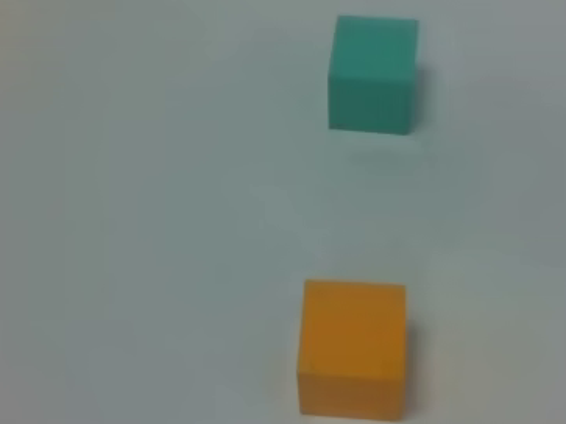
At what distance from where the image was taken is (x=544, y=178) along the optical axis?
0.450 metres

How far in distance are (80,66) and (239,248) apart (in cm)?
14.6

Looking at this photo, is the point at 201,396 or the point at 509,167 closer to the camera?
the point at 201,396

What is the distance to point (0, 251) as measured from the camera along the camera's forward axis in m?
0.427

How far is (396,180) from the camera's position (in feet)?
1.478

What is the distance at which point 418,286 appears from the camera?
1.361 ft

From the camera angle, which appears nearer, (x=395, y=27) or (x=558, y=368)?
(x=558, y=368)

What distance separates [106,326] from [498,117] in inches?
8.54

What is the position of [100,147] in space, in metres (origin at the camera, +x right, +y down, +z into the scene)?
(-0.089, -0.032, 0.464)

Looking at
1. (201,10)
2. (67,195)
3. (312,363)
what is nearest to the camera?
(312,363)

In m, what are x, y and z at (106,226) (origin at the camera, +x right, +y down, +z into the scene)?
(-0.081, 0.007, 0.435)

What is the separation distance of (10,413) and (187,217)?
0.383 ft

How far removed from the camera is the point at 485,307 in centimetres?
40.8

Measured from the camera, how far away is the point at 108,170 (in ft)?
1.494

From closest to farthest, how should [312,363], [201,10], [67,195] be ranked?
[312,363]
[67,195]
[201,10]

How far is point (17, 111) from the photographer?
0.479 m

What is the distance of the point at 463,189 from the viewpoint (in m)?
0.446

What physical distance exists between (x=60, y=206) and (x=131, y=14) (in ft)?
0.441

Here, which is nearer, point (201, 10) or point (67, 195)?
point (67, 195)

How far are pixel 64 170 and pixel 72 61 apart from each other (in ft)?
0.245

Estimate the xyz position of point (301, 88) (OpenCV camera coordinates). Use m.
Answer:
(0.010, -0.064, 0.488)

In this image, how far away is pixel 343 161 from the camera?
45.7 cm

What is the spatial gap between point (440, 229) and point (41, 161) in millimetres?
193
